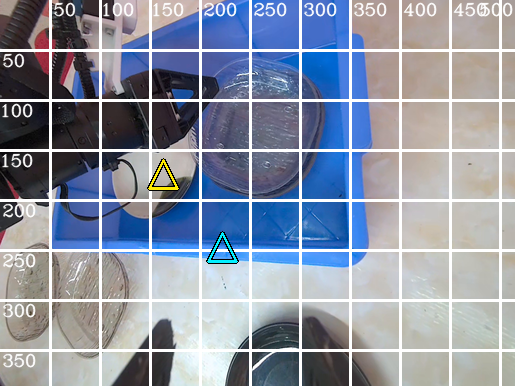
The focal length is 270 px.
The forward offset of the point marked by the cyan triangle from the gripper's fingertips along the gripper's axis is 12 cm.
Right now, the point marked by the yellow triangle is 32 cm from the gripper tips.
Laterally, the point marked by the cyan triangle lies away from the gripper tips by 1 cm left.
